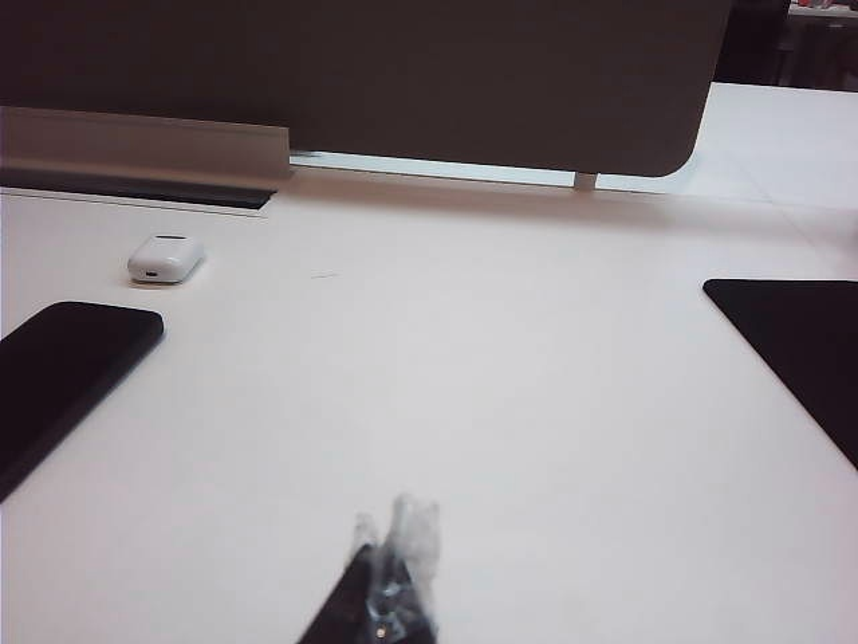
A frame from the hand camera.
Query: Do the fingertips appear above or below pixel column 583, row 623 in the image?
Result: Above.
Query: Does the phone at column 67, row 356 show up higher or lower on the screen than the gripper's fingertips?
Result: Higher.
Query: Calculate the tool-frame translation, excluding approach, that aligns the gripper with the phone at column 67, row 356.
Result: Left: 20.8 cm and down: 12.1 cm.
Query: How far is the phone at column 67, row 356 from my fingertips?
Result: 32.9 cm.
